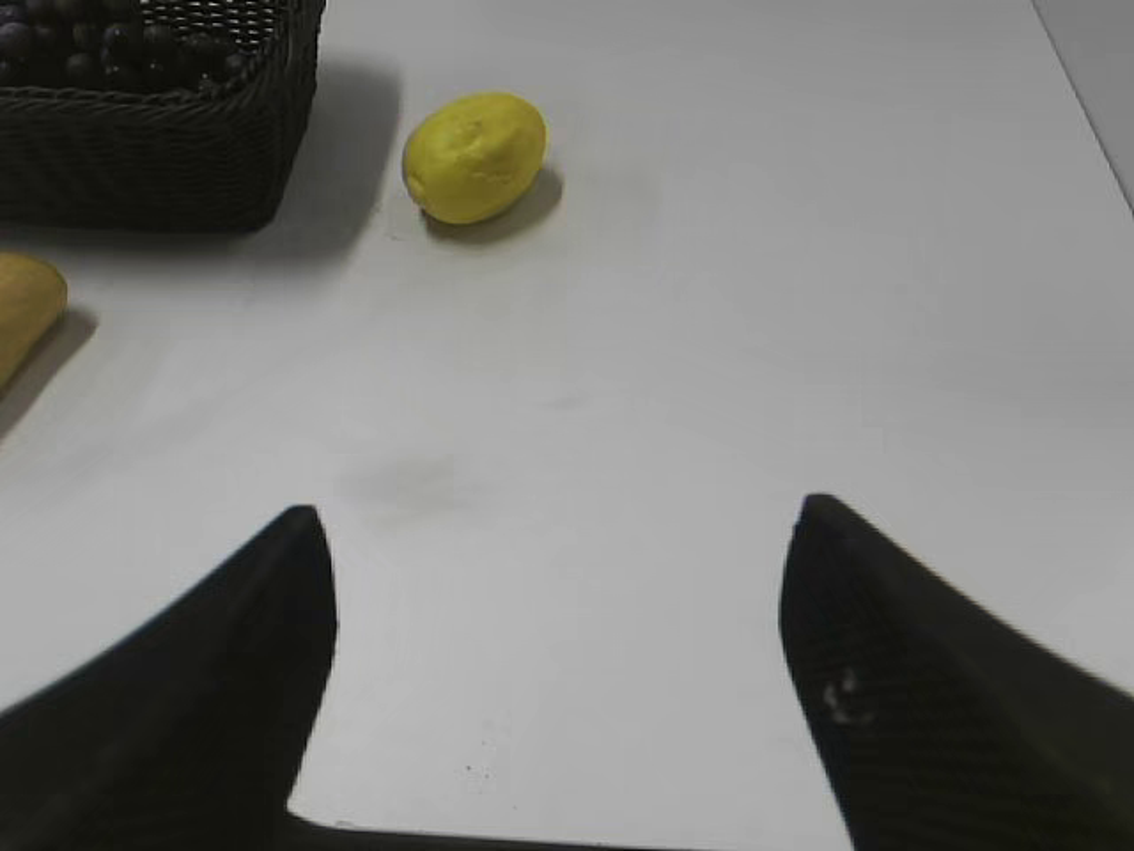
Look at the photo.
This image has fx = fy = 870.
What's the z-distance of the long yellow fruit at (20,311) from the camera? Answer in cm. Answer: 38.6 cm
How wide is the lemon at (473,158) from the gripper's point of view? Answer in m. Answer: 0.081 m
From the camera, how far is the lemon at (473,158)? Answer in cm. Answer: 43.5 cm
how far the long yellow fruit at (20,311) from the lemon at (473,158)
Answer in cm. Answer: 21.6 cm
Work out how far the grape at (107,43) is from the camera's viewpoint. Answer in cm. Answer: 47.9 cm
